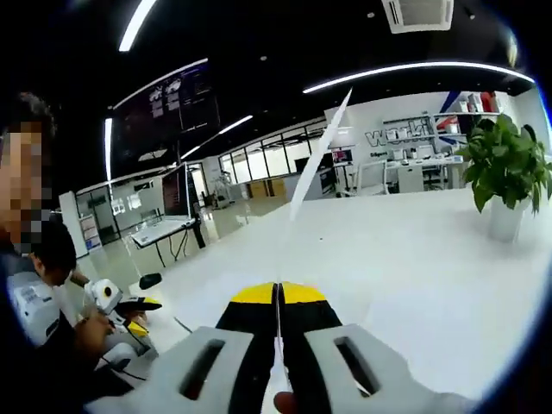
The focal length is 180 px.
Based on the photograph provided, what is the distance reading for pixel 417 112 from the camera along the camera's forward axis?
3.29 metres

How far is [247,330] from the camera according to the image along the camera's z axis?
61 millimetres

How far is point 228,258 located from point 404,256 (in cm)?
57.7

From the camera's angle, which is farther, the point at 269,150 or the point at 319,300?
the point at 269,150

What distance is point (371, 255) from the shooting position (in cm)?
43.3

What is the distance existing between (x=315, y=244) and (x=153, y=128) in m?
0.85

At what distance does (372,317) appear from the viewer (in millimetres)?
239

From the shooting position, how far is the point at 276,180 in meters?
5.63

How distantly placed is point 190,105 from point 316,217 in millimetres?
789

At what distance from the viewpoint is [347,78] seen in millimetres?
2636

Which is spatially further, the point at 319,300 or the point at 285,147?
the point at 285,147

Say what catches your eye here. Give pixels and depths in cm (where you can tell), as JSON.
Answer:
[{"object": "potted plant", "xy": [504, 177]}, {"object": "long white table", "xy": [414, 259], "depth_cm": 34.4}]

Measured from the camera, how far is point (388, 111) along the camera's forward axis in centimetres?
379.6

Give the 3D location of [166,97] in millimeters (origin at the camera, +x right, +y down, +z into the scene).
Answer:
(-501, -483, 607)

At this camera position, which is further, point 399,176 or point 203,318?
point 399,176

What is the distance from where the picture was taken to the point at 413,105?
327.7 centimetres

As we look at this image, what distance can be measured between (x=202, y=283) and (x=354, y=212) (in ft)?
2.33

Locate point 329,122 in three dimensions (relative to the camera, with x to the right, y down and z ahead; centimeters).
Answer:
(158.8, -249.7, 495.3)
